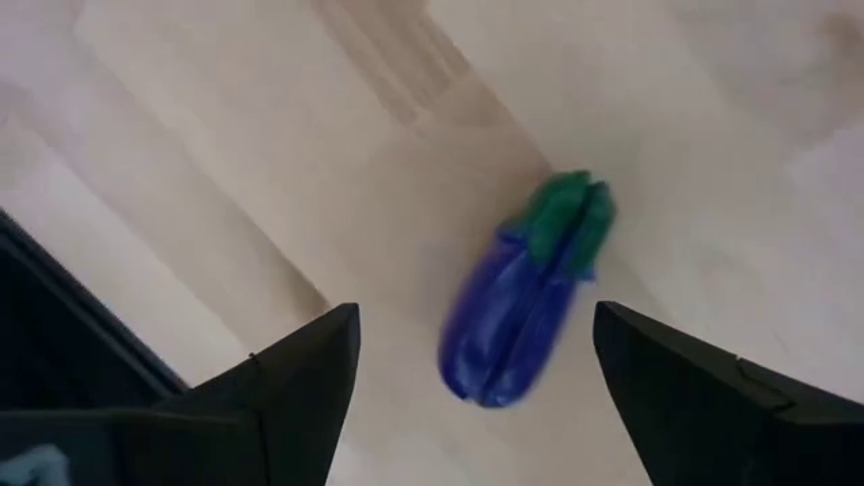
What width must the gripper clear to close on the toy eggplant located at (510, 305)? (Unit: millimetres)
27 mm
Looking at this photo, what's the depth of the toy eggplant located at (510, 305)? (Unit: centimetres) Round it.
12 cm
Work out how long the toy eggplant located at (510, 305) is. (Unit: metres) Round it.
0.07 m
